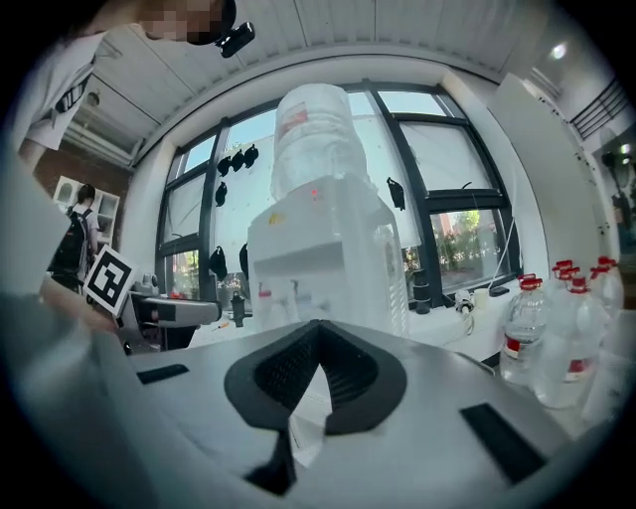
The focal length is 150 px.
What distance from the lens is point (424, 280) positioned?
0.76 m

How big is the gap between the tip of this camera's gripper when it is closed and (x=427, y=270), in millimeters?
993

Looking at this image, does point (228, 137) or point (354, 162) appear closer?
point (354, 162)

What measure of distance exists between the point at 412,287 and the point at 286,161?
36.66 inches

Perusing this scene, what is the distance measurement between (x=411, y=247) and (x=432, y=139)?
99.1cm

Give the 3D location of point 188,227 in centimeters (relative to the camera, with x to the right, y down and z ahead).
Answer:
(-131.5, -23.9, 121.7)

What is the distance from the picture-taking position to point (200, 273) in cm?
111.0

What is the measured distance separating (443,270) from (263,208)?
1.44m

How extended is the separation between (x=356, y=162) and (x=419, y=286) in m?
0.77

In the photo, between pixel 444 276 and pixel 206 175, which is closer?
pixel 444 276

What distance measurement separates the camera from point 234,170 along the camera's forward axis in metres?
1.25

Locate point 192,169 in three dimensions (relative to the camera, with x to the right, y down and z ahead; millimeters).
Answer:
(-1508, -967, 1335)

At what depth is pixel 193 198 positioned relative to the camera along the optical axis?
126.7 centimetres

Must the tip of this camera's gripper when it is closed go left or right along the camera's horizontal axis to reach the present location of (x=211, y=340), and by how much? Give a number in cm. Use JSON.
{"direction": "left", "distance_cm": 60.9}

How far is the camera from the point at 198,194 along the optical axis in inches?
49.47

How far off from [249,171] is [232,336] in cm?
132.9

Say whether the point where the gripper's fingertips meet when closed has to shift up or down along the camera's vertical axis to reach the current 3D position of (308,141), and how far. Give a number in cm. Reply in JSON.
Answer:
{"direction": "up", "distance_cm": 30.2}

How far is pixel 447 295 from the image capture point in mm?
778

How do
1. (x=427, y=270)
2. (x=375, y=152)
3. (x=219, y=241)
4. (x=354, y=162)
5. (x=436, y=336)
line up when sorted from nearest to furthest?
(x=354, y=162) → (x=436, y=336) → (x=427, y=270) → (x=375, y=152) → (x=219, y=241)

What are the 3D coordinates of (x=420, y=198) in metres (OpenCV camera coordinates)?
(0.687, -0.357, 0.877)

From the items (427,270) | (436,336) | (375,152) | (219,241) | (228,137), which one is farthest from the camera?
(228,137)

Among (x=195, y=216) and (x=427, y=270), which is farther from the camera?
(x=195, y=216)

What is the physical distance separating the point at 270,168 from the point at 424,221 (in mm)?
1274

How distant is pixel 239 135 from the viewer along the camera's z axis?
4.426 feet

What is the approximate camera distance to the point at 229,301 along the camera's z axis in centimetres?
113.1

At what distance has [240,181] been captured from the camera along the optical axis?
1.22 metres

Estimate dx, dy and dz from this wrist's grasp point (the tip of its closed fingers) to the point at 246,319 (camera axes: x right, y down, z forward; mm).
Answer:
(-495, 423, 822)
